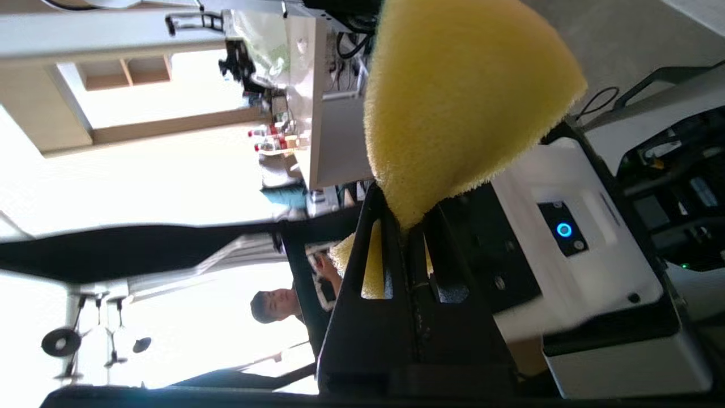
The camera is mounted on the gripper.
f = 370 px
<question>From the camera, how far is the spot at pixel 288,124?</question>
<answer>1.72 m.</answer>
<question>How far from the camera would you say the spot at pixel 561,188 is?</question>
<answer>0.34 m.</answer>
<question>how far away is the spot at pixel 5,165 from the camera in this shot</question>
<answer>2.70 m.</answer>
<question>In this picture, how far from the camera is the spot at pixel 522,200?</question>
<answer>0.26 m.</answer>
